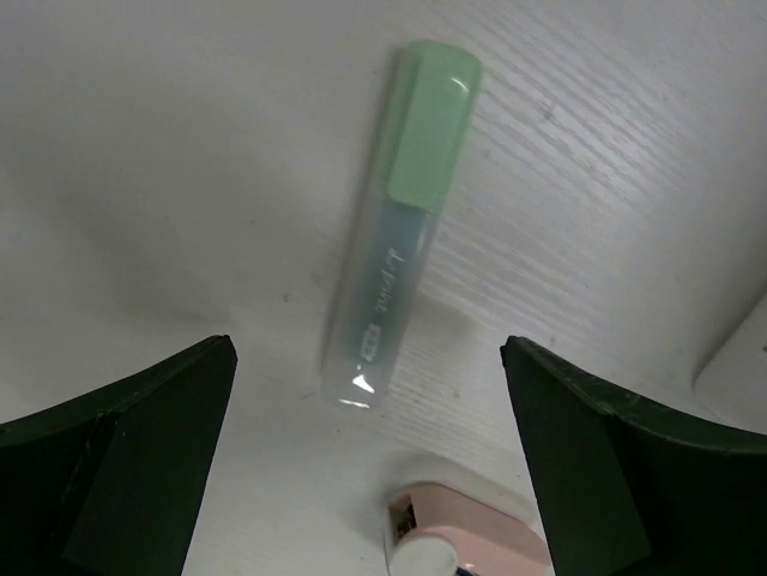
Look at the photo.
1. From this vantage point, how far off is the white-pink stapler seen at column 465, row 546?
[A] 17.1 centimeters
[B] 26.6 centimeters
A
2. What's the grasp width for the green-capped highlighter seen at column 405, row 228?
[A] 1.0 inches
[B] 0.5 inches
A
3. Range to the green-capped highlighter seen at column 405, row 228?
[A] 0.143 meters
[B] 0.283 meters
A
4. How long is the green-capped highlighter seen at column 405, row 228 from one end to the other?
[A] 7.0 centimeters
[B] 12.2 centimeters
B
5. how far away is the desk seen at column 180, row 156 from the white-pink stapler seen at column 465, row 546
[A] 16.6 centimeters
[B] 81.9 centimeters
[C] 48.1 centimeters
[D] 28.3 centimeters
A
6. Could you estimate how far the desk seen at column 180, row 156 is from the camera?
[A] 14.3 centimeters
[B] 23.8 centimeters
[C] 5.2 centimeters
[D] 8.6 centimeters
A
